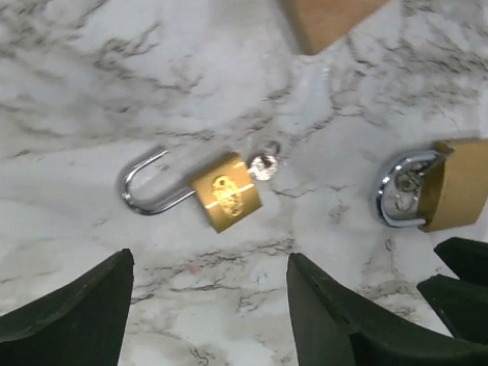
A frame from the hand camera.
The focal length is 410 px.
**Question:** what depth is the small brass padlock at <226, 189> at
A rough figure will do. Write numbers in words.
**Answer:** Nine inches

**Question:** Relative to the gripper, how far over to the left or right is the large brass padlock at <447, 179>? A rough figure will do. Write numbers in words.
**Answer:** Six inches right

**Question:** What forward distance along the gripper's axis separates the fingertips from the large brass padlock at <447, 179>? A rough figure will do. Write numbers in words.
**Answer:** Four inches

